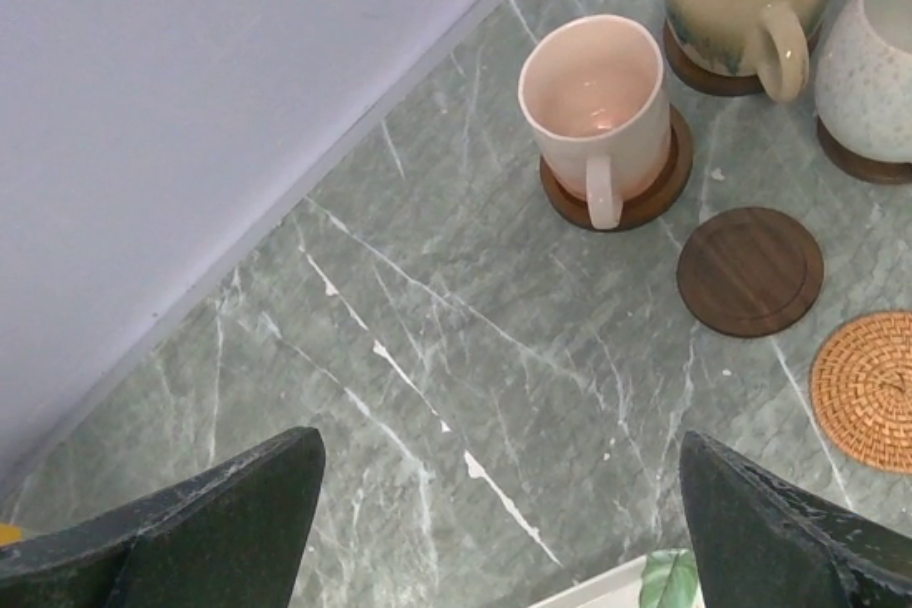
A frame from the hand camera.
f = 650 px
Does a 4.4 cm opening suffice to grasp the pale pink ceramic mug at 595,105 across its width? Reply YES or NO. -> NO
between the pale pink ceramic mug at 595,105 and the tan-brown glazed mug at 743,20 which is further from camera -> the pale pink ceramic mug
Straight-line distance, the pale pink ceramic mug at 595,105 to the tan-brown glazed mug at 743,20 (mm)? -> 108 mm
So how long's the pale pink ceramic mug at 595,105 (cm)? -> 11 cm
